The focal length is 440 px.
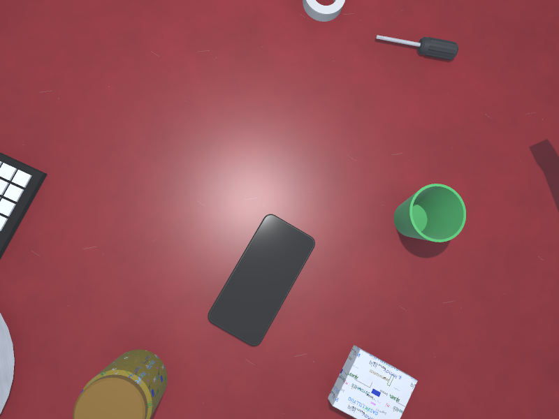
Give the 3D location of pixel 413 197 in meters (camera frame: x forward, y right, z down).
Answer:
(0.505, 0.153, -0.013)

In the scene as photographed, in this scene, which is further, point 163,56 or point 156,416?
point 163,56

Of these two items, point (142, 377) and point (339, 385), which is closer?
point (142, 377)

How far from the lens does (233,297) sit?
0.542m

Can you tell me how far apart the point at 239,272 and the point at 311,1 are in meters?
0.366

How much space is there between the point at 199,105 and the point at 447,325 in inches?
16.89

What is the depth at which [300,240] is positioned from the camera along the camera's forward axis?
55.8cm

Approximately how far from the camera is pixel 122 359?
18.72 inches

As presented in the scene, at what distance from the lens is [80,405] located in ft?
1.321

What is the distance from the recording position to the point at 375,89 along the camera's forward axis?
0.601 meters

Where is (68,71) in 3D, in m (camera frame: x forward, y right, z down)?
(0.562, -0.268, -0.175)

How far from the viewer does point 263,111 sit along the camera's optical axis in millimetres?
582

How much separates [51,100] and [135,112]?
103 millimetres

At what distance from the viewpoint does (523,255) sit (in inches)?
23.41

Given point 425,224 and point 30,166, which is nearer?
point 30,166

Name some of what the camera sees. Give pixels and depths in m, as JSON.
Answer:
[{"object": "phone", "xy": [261, 280], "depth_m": 0.548}, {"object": "screwdriver", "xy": [430, 46], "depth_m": 0.591}, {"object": "box", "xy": [371, 387], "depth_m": 0.524}, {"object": "cup", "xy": [432, 214], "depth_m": 0.571}]

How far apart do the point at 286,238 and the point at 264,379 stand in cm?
17.5

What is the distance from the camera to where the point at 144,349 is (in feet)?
1.748
